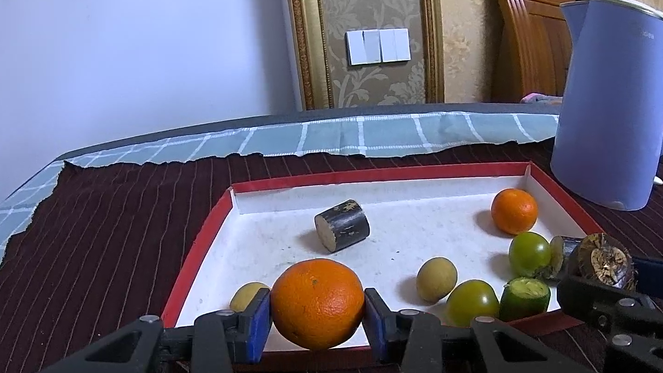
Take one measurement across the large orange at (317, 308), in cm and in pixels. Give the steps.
True size: about 3.9 cm
Edges: (317, 258), (317, 350)
Size in pixels = 350 - 258 = 92 px
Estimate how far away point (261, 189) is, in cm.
32.7
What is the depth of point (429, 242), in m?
0.275
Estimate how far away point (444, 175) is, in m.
0.322
